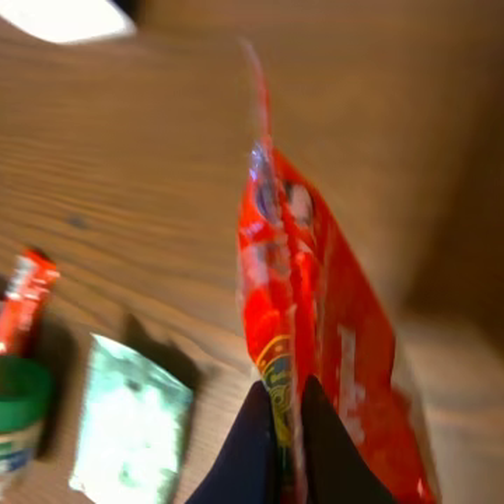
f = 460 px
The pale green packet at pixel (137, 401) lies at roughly 28 cm from the camera.
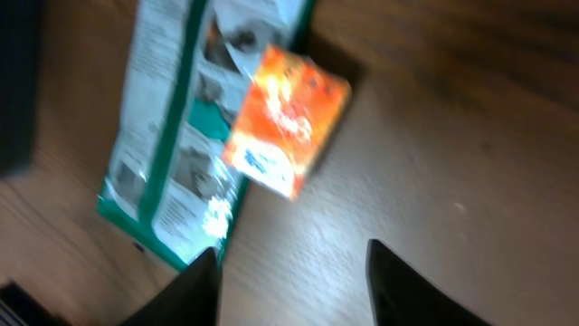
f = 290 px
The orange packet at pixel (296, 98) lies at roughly 16 cm from the camera.
